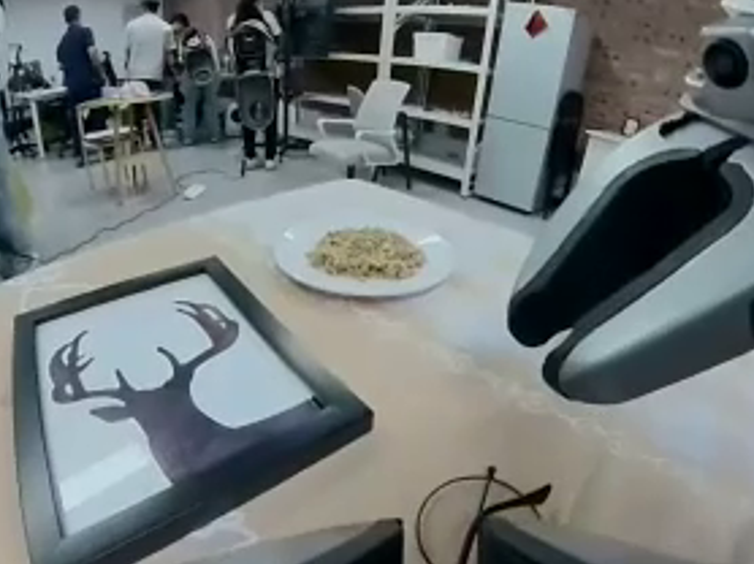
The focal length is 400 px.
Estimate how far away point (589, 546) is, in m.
0.080
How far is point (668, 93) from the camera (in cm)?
241.7
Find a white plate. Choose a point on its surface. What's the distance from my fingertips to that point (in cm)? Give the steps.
Where the fingertips would meet: at (458, 500), depth ~ 11.0 cm
White plate: at (296, 242), depth ~ 33.5 cm
Ahead = object depth - fingertip depth = 33.5 - 11.0 = 22.5 cm
Right of the fingertips ~ -12.3 cm
Down from the fingertips ~ -11.5 cm
Total distance = sqrt(ahead**2 + right**2 + down**2) = sqrt(22.5**2 + (-12.3)**2 + (-11.5)**2) = 28.1 cm
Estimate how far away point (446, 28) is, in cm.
295.9
